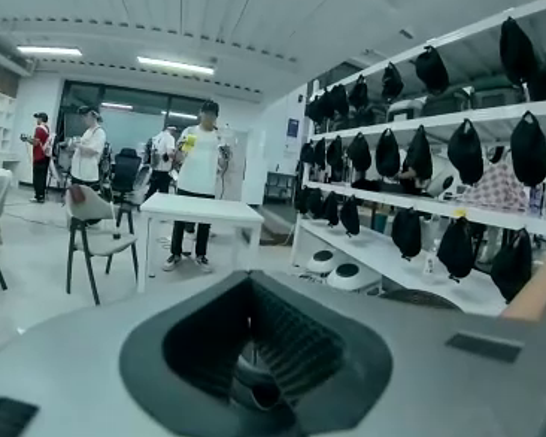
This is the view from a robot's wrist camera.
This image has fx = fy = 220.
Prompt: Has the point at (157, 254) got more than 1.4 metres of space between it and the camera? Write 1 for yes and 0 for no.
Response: 1

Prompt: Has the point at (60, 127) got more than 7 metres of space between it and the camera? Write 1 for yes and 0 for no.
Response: 0

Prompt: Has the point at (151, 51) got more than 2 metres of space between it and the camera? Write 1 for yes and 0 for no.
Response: 1

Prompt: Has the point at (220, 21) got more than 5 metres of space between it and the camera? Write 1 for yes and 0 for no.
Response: 0

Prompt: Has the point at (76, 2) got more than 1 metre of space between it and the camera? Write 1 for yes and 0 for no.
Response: 1

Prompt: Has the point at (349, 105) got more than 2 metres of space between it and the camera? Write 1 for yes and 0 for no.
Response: 0

